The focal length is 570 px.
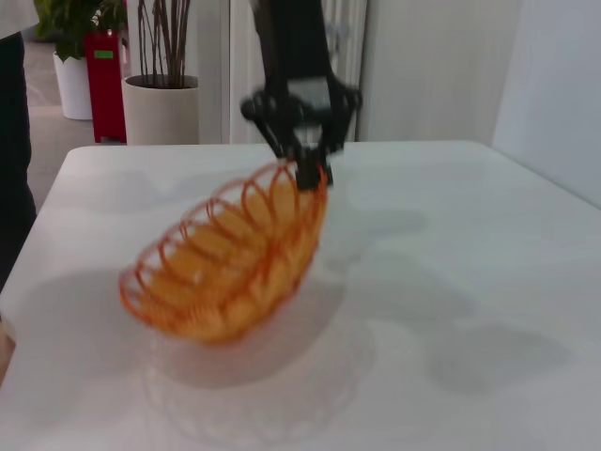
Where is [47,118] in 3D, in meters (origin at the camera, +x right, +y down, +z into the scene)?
(-1.307, -0.544, 2.895)

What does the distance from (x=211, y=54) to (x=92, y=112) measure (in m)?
1.02

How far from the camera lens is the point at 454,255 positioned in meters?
0.52

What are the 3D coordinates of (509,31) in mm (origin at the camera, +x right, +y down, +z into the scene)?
(288, -277, 815)

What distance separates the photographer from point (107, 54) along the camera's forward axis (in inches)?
95.71

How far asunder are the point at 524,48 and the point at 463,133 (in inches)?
7.92

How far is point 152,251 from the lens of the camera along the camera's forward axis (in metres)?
0.49

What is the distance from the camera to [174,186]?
647 millimetres

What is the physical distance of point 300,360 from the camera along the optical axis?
371 millimetres

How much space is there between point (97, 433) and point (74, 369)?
0.198 ft

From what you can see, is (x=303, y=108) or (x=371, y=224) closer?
(x=303, y=108)

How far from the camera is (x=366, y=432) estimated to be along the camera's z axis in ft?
1.04

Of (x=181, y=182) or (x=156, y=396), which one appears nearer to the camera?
(x=156, y=396)

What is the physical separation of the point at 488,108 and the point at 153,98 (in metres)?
1.45

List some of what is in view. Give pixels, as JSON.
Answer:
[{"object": "basket", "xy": [225, 268]}]

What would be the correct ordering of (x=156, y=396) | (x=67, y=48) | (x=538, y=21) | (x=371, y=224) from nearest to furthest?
(x=156, y=396), (x=371, y=224), (x=538, y=21), (x=67, y=48)

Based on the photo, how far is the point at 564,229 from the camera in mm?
587

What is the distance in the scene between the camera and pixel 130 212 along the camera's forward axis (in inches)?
22.56
